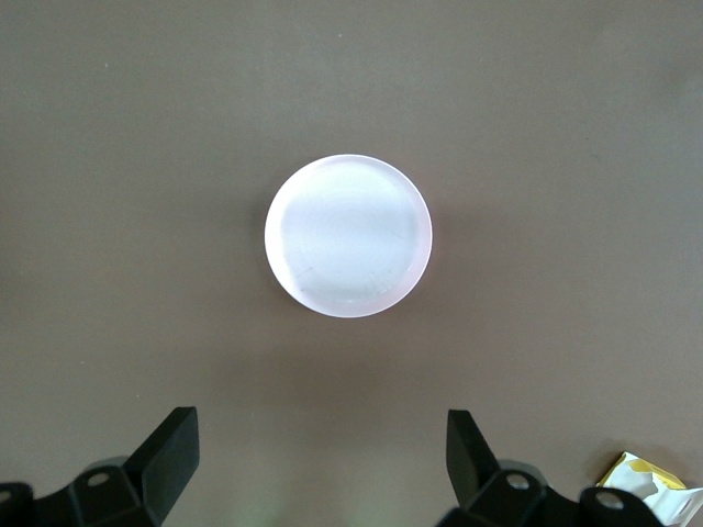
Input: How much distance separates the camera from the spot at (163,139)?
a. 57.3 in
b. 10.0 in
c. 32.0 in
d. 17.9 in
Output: d
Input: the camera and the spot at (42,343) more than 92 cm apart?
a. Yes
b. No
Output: b
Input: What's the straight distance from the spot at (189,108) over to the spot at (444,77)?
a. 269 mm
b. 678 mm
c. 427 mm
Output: a
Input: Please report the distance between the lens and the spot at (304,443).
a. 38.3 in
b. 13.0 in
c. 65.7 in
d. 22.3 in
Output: d
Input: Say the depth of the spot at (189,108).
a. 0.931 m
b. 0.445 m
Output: b
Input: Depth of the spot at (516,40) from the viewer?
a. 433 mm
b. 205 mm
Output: a
